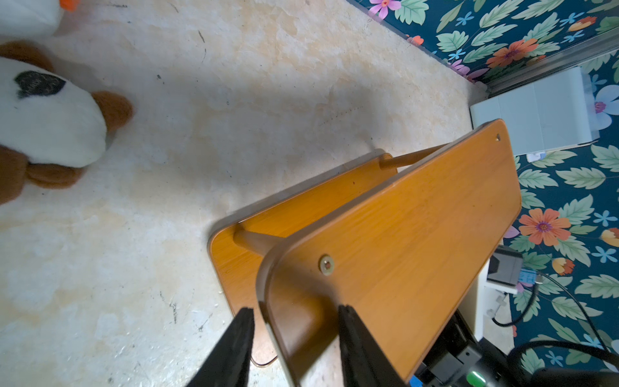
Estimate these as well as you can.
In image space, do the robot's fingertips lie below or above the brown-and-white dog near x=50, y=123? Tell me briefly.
In the image, the robot's fingertips are below the brown-and-white dog near x=50, y=123.
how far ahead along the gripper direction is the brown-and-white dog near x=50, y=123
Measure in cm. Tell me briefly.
Approx. 7.7 cm.
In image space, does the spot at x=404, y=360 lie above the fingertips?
No.
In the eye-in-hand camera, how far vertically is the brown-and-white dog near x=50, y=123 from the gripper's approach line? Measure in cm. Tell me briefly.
Approximately 6.5 cm up.
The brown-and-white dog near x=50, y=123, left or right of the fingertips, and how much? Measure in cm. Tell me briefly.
Estimate: 15.6 cm left.
